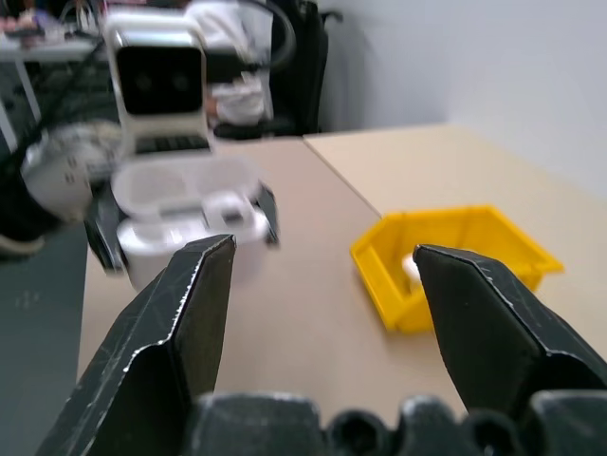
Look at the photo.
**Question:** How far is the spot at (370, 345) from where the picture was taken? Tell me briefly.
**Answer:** Around 36.0 cm.

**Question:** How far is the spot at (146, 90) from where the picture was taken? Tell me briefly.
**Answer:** Around 18.1 cm.

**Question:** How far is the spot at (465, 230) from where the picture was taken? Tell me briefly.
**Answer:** Around 44.0 cm.

